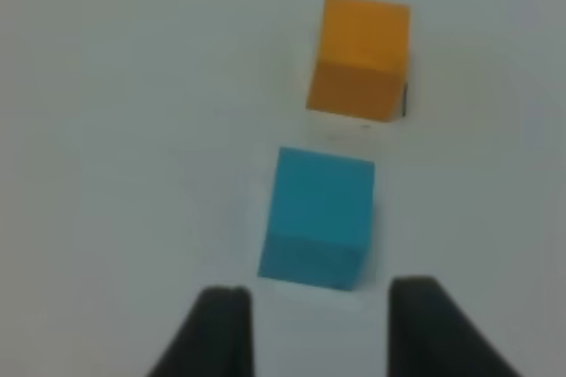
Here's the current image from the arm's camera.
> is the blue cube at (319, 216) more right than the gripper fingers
yes
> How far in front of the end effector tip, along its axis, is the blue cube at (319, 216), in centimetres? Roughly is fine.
The gripper's remaining advance to be level with the blue cube at (319, 216) is 22 cm.
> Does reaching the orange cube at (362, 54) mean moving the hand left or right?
To reach the orange cube at (362, 54), the hand has to go right.
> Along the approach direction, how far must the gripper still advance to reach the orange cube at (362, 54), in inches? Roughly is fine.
The forward distance from the fingertips along the approach axis to the orange cube at (362, 54) is 11 in.
